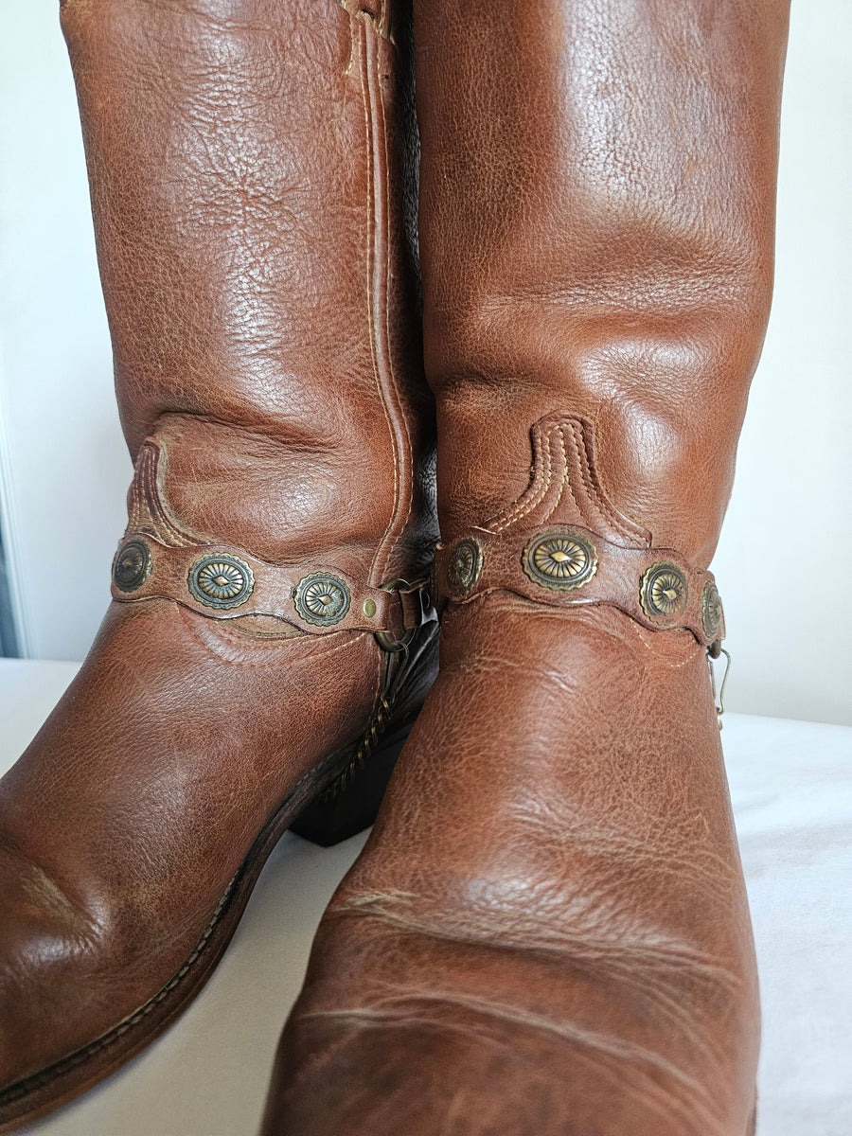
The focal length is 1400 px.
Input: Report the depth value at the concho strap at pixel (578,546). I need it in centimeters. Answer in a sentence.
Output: The distance from the camera to the concho strap at pixel (578,546) is 45.1cm.
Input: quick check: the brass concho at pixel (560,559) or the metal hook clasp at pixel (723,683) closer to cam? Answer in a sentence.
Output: Comparing the brass concho at pixel (560,559) with the metal hook clasp at pixel (723,683), the nearer to the camera is the brass concho.
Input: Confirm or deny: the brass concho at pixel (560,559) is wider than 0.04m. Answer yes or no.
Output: no
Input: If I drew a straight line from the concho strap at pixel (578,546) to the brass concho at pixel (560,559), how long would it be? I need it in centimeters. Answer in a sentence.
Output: The distance separating the concho strap at pixel (578,546) and the brass concho at pixel (560,559) is roughly 0.7cm.
